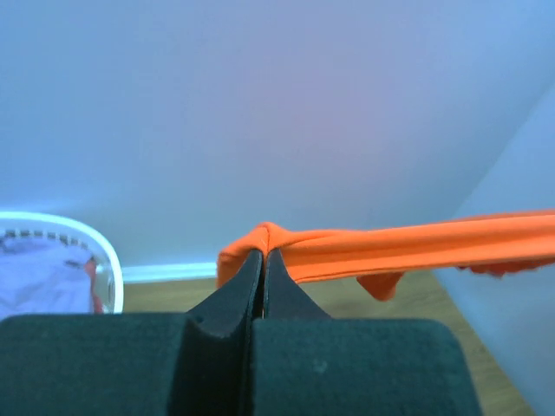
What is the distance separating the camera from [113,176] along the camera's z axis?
59.9cm

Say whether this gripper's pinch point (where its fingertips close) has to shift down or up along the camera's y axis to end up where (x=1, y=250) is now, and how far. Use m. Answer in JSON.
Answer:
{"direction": "down", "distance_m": 0.045}

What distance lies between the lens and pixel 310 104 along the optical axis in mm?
606

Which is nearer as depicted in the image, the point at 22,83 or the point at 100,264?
the point at 22,83

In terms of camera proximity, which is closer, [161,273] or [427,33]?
[427,33]

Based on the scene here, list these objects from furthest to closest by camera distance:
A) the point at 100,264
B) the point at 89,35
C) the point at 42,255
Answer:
the point at 100,264 > the point at 42,255 > the point at 89,35

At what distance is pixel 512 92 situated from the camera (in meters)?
0.71

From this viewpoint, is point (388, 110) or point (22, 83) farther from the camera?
point (388, 110)

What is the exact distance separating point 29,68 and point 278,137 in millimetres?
385

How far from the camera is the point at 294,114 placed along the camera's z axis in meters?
0.61

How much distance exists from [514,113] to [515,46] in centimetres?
17.3

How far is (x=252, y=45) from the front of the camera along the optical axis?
0.51m

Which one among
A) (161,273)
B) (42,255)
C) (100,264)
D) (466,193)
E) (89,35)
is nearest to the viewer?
(89,35)

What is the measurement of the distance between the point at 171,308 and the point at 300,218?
1.145 ft

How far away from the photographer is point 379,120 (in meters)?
0.67

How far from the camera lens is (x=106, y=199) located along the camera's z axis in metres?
0.63

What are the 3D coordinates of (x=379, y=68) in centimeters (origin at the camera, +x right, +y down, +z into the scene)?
(17.5, -25.3, 59.3)

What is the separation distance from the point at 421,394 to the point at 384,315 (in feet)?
2.90

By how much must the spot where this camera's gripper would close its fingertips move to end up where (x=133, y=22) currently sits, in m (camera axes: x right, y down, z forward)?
(-0.189, -0.272, 0.300)

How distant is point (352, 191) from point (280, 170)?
0.20 metres

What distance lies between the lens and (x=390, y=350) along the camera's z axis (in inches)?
1.22

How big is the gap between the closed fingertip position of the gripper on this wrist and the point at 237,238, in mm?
657

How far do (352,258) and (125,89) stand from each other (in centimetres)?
47.1

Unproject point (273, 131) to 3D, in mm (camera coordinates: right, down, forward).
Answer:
(-11, -148, 623)

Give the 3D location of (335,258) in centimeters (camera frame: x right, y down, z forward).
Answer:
(2.9, 2.4, 17.7)

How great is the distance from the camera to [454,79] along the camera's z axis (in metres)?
0.65

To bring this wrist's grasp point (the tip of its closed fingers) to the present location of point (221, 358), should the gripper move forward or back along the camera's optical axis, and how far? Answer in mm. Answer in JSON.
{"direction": "back", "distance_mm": 101}
